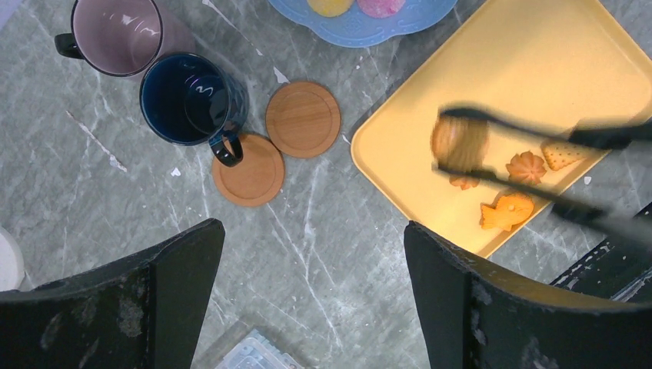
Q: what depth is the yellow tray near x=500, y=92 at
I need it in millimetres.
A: about 382 millimetres
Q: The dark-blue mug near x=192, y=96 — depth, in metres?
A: about 0.395 metres
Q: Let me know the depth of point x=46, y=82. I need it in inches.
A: about 16.1 inches
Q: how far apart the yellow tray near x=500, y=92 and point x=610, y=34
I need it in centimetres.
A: about 13.0 centimetres
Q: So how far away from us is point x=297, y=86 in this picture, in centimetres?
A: about 38.8 centimetres
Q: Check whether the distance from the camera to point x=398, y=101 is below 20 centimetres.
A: nope
